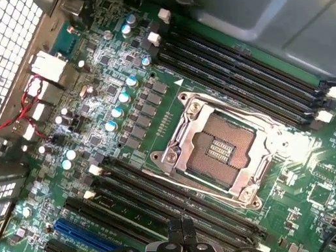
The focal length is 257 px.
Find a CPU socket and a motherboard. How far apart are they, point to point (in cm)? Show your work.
CPU socket: at (221, 152), depth: about 21.4 cm
Motherboard: at (117, 120), depth: about 21.9 cm
Gap in the image plane: about 9.1 cm
Depth gap = 21.9 - 21.4 = 0.5 cm
Total distance = sqrt(gap in the image plane^2 + depth gap^2) = sqrt(9.1^2 + 0.5^2) = 9.1 cm
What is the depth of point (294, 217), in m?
0.212
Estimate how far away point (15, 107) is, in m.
0.198
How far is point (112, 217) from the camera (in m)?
0.215
